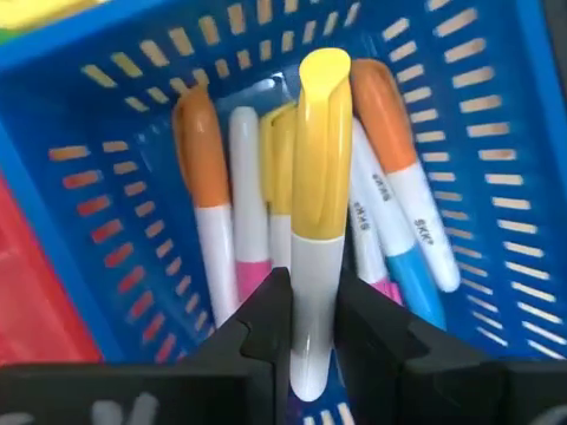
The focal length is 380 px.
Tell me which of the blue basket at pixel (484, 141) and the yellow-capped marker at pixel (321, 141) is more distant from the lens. Farther: the blue basket
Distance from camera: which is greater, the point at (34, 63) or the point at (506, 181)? The point at (506, 181), it's more distant.
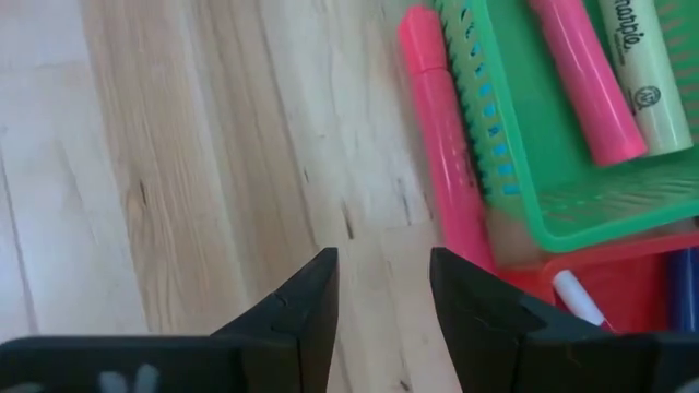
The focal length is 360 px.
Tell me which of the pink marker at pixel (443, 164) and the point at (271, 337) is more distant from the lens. Farther: the pink marker at pixel (443, 164)
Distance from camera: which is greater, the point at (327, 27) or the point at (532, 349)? The point at (327, 27), it's more distant.
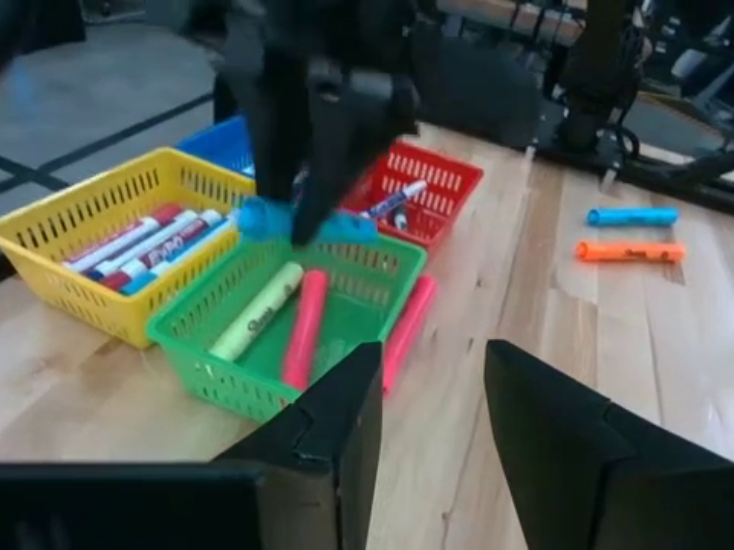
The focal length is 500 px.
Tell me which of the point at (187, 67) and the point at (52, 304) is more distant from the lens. Farther: the point at (187, 67)
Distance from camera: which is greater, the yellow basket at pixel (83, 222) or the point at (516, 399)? The yellow basket at pixel (83, 222), it's more distant.
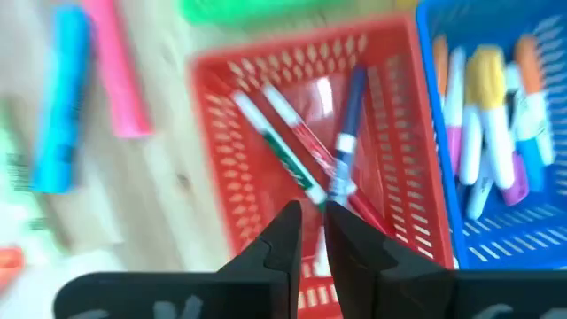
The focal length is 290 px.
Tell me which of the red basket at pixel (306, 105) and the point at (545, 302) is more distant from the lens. Farther: the red basket at pixel (306, 105)
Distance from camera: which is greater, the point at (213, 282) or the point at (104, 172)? The point at (104, 172), it's more distant.
